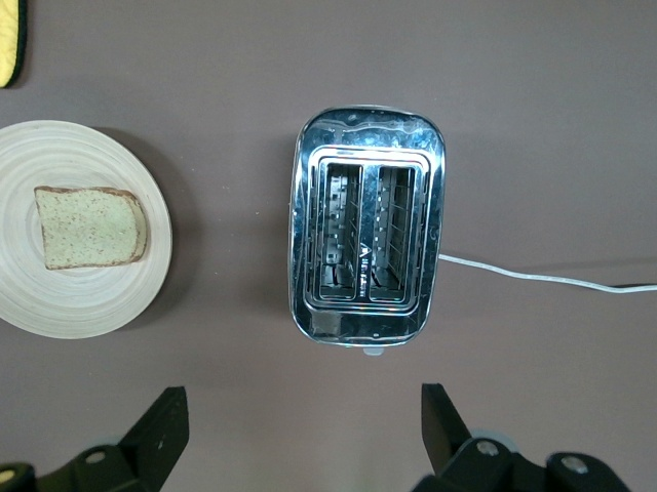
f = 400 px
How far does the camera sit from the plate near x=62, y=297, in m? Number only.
0.571
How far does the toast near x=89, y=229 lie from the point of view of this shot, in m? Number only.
0.545
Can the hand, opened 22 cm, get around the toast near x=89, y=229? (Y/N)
Y.
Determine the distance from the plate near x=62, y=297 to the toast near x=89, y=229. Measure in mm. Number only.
116
